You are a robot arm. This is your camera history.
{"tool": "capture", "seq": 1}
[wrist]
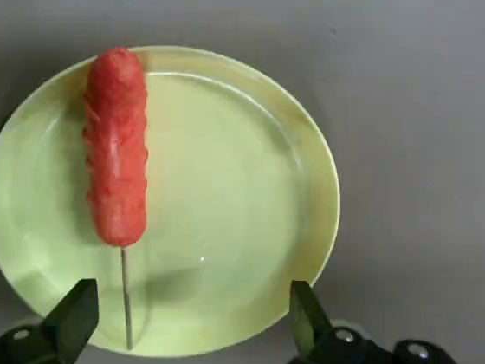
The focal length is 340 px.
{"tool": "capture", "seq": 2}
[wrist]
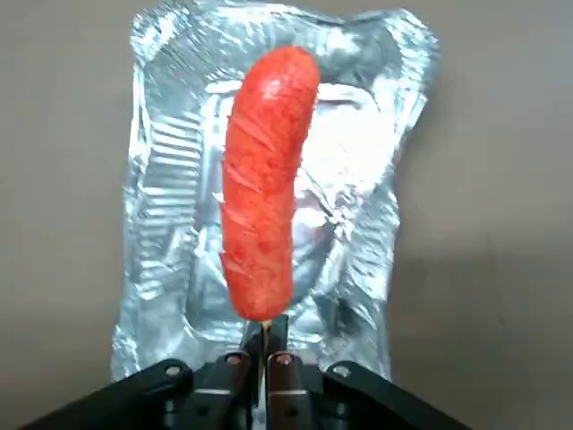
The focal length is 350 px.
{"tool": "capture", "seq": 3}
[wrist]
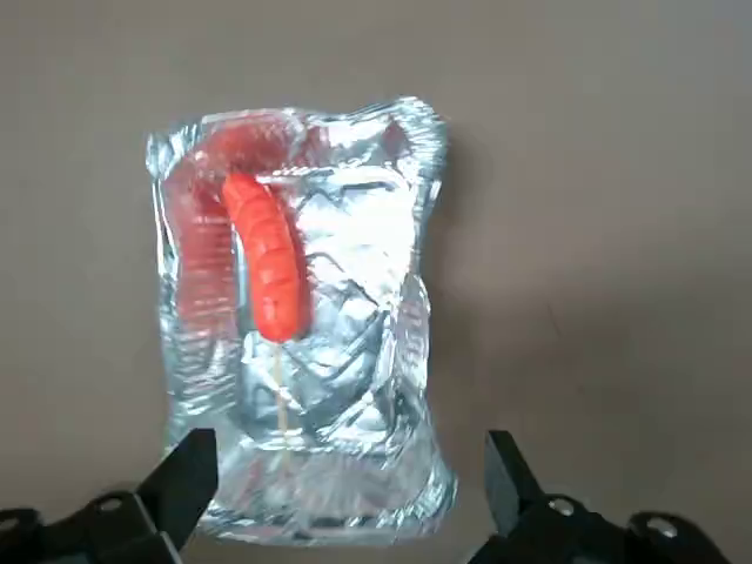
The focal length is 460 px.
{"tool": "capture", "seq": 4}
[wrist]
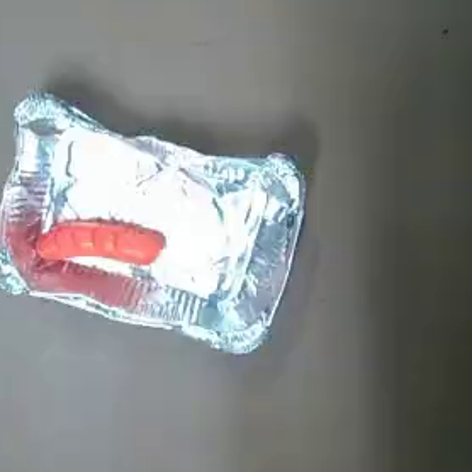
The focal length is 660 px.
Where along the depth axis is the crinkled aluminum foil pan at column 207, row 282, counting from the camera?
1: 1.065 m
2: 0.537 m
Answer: 2
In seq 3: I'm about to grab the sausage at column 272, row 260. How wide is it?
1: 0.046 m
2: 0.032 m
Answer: 2
